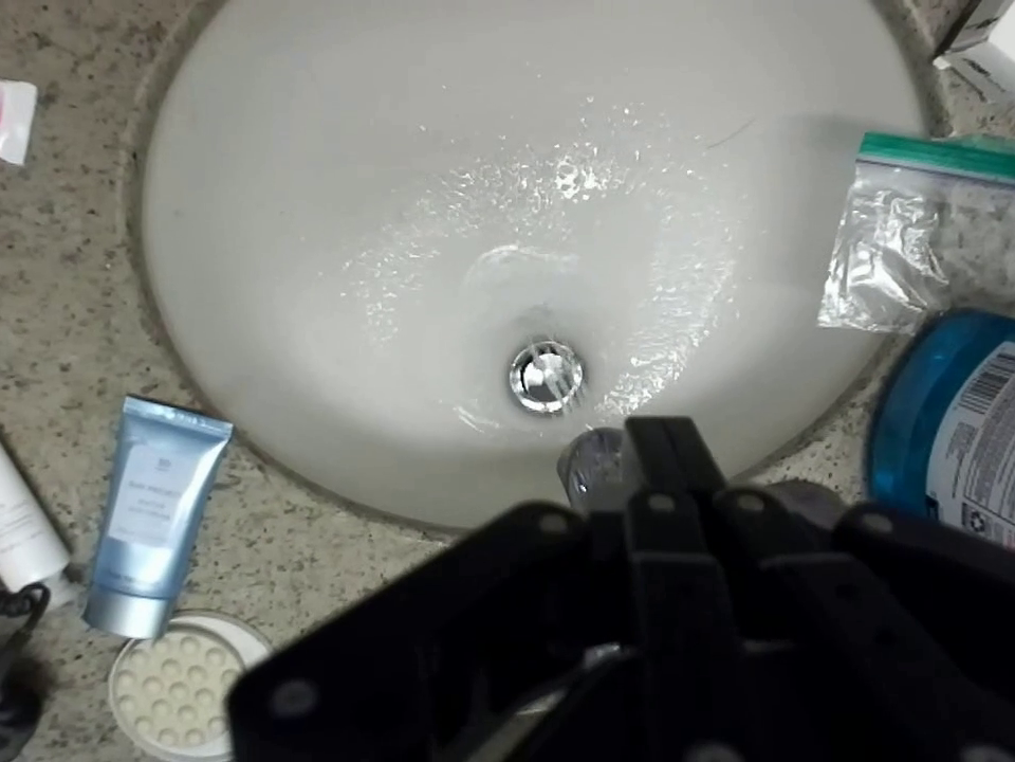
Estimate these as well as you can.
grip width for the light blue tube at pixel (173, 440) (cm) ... 4.5
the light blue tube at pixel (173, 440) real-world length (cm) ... 11.8
